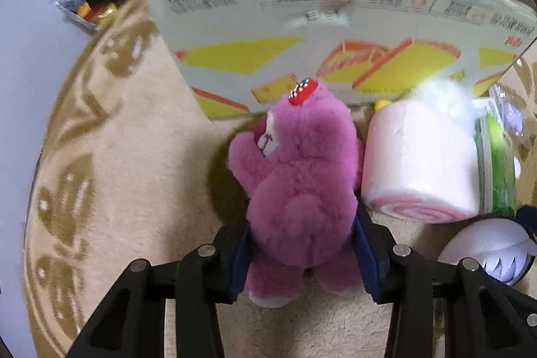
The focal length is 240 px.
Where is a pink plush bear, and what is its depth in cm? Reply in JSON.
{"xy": [297, 169], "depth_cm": 10.2}
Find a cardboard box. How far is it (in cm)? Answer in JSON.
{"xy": [254, 17], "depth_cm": 8.7}
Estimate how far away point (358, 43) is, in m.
0.109
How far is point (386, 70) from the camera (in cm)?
13.4
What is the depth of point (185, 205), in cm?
13.9
